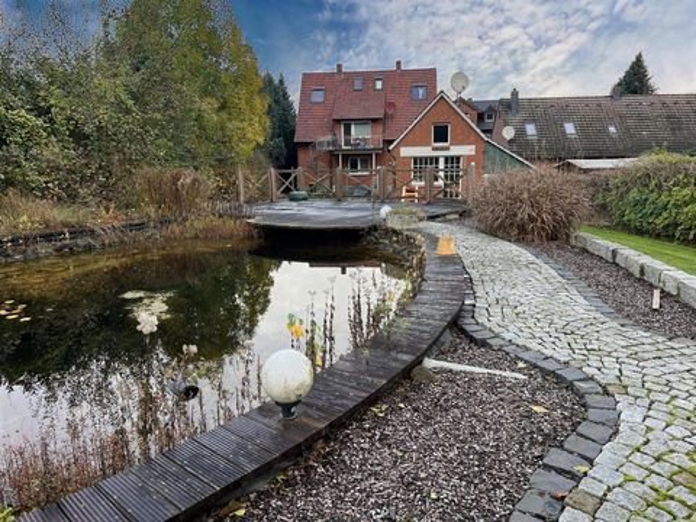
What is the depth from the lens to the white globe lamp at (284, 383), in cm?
216.8
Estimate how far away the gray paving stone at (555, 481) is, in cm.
183.7
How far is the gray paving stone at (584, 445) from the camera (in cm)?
206.8
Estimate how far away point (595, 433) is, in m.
2.193
